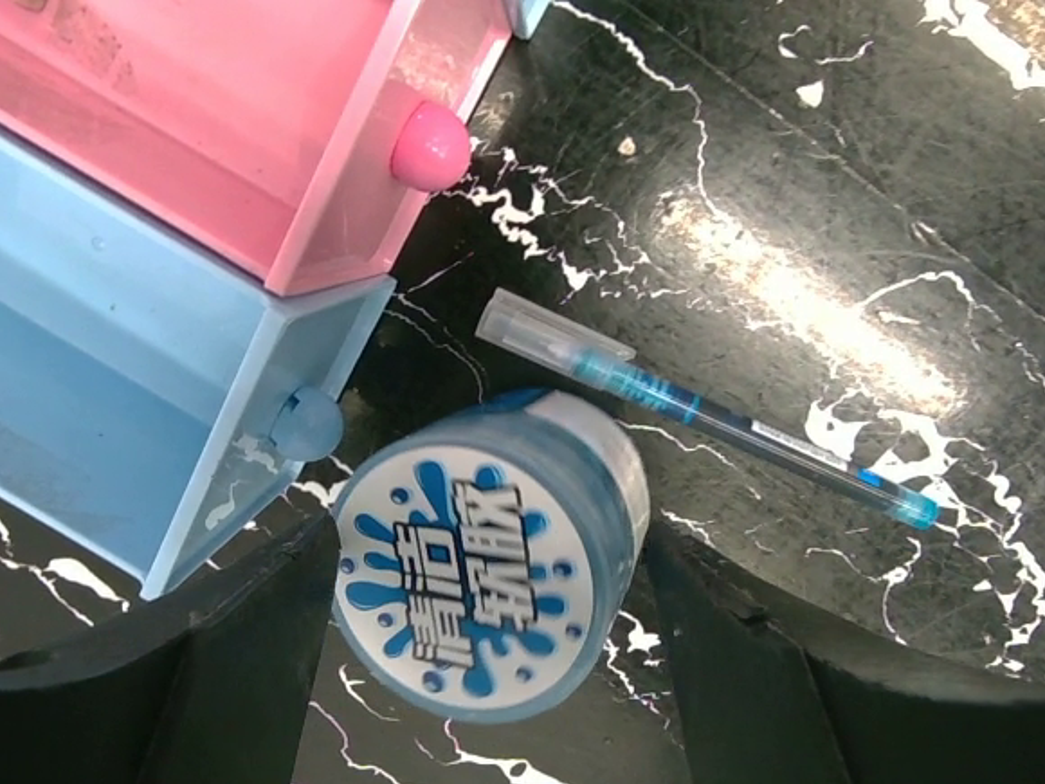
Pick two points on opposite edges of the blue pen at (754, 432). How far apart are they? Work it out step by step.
Actual size ≈ 14.2 cm
Opposite edges: (485, 310), (937, 516)
Apparent size = √((937 - 485)² + (516 - 310)²) = 497 px
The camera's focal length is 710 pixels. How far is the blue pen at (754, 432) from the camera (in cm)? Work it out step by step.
Distance = focal length × actual size / apparent size = 710 × 14.2 / 497 = 20.3 cm
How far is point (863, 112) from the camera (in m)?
0.182
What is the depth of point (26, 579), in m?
0.245
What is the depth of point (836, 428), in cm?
20.3
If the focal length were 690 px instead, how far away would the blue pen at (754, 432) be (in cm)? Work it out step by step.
Distance = focal length × actual size / apparent size = 690 × 14.2 / 497 = 19.7 cm
